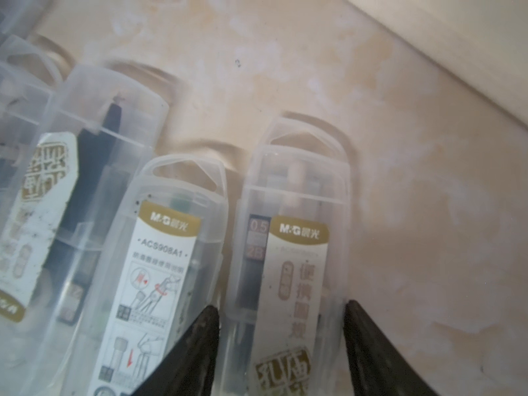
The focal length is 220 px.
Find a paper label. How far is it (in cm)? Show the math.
Location: (132, 351)
Edge pixels: (114, 297), (176, 313)
Size in pixels = sqrt((176 - 114)^2 + (313 - 297)^2) = 64 px
Actual size ≈ 2.5 cm
Distance = focal length * actual size / size in pixels = 220 * 2.5 / 64 = 8.6 cm
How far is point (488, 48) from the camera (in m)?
0.10
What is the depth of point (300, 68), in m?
0.10
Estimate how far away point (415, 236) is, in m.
0.10
